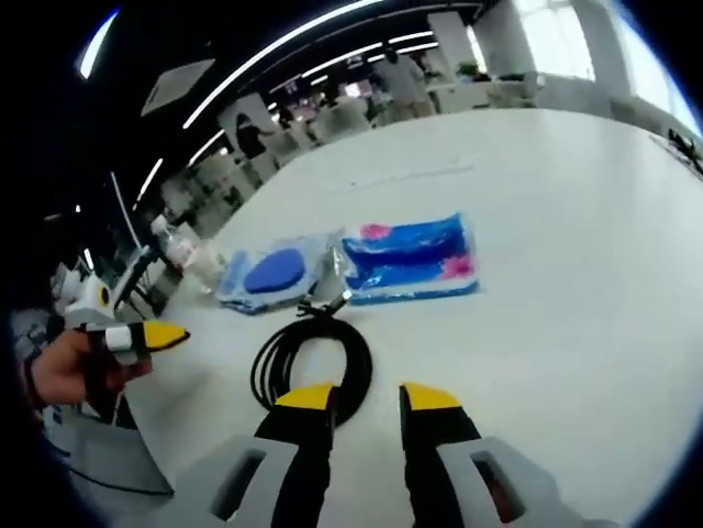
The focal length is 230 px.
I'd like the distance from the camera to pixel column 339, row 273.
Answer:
Close to 23.6 centimeters.
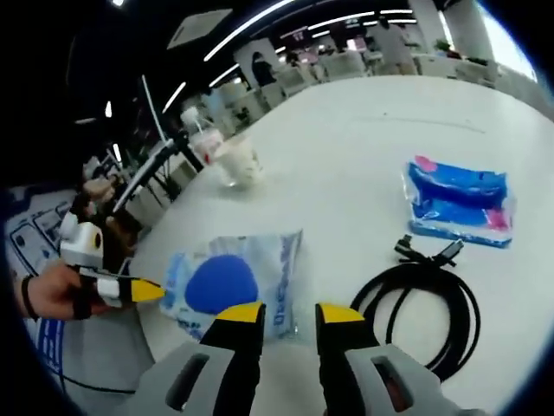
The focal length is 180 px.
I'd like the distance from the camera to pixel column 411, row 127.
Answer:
Close to 24.5 centimeters.
